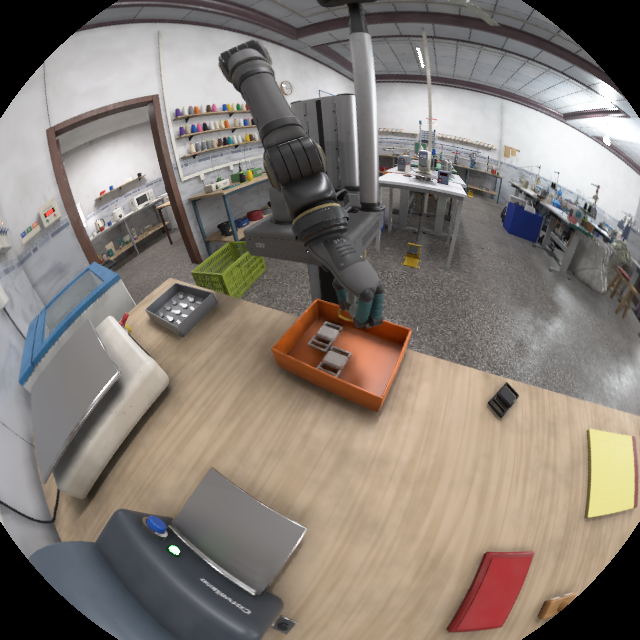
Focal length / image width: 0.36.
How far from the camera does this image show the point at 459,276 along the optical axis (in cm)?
183.0

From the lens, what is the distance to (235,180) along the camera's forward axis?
7.117 ft

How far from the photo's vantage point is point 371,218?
51.6cm

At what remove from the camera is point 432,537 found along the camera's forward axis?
13.9 cm

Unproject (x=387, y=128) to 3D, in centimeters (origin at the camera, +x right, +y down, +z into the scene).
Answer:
(200.0, -567.4, 486.2)

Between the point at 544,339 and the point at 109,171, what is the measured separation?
6680 millimetres

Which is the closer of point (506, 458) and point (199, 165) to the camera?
point (506, 458)

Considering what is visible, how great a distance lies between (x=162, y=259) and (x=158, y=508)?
3.63 meters

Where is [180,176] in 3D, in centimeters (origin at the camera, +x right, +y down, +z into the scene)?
(-149.3, -153.6, 177.7)

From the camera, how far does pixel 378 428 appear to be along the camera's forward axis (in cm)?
24.7

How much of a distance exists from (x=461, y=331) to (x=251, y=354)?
1481 mm

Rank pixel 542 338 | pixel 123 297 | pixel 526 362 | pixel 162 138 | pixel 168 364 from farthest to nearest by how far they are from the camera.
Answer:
pixel 162 138 > pixel 542 338 > pixel 526 362 > pixel 123 297 > pixel 168 364

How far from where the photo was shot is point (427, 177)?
65.88 inches

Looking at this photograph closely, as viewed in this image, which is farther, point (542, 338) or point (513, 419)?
point (542, 338)

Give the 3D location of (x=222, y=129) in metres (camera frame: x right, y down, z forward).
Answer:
(-1.158, -2.263, 1.860)

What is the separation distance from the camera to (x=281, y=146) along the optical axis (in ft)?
0.67

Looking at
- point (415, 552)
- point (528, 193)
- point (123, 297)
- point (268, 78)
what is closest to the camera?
point (415, 552)

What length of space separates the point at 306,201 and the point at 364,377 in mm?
229

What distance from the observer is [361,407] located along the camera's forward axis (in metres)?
0.27

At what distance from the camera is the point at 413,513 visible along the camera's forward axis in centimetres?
16.5

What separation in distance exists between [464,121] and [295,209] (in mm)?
7501

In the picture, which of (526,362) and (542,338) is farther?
(542,338)

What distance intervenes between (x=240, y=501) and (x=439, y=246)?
2768 millimetres
